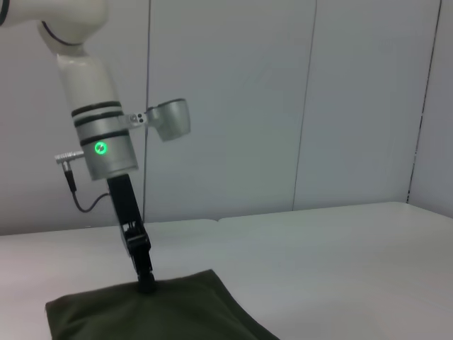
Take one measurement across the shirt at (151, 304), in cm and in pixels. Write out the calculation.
True size ~ 24.5 cm
Edge pixels: (46, 304), (238, 304)
Size in the image = 238 - 46 = 192 px
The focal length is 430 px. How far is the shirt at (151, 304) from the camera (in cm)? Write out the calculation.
Distance = focal length * true size / size in the image = 430 * 24.5 / 192 = 54.9 cm
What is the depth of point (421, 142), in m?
1.20
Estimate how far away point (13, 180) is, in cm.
80.7
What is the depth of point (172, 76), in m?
0.88
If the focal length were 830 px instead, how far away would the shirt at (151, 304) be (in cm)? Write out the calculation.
Distance = focal length * true size / size in the image = 830 * 24.5 / 192 = 105.9 cm
